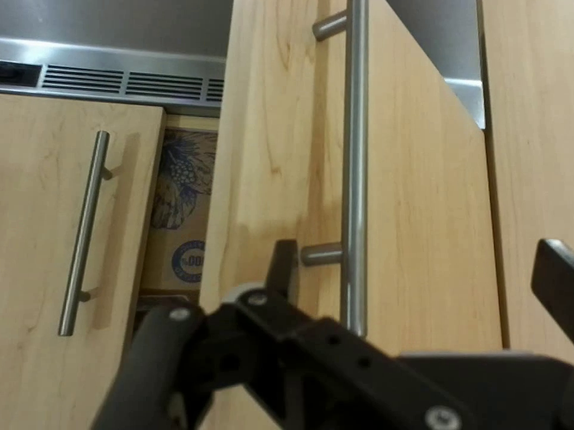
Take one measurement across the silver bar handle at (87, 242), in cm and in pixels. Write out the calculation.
Physical size ≈ 19.7 cm
Edge pixels: (69, 336), (108, 133)
Size in pixels = √((108 - 69)² + (336 - 133)²) = 207 px
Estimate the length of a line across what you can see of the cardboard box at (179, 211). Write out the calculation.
Physical size ≈ 20.0 cm
Edge pixels: (169, 290), (192, 118)
Size in pixels = √((192 - 169)² + (290 - 118)²) = 174 px
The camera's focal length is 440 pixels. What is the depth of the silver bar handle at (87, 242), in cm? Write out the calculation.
Depth = focal length · physical size / size in pixels = 440 · 19.7 / 207 = 41.9 cm
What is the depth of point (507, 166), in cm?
50.5
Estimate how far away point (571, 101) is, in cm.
54.0
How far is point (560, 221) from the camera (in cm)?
48.8
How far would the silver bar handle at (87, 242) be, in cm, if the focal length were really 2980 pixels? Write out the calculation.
Depth = focal length · physical size / size in pixels = 2980 · 19.7 / 207 = 283.6 cm
